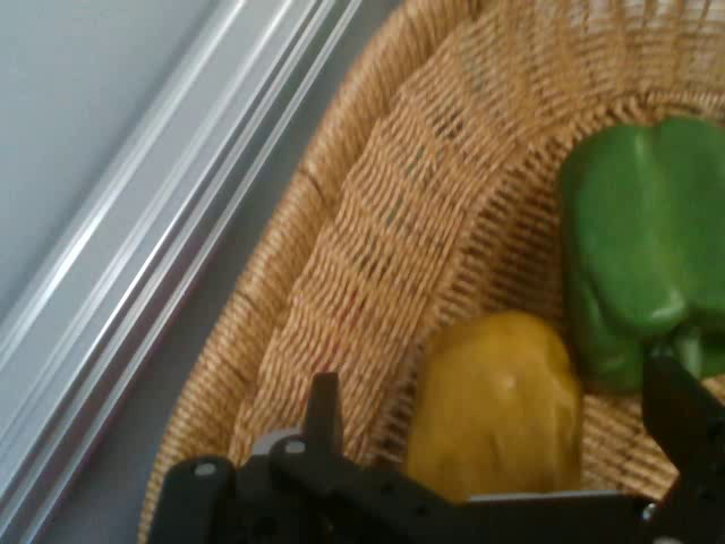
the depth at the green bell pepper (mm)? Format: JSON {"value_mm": 206}
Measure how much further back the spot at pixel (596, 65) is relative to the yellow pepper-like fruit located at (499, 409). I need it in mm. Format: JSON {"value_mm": 87}
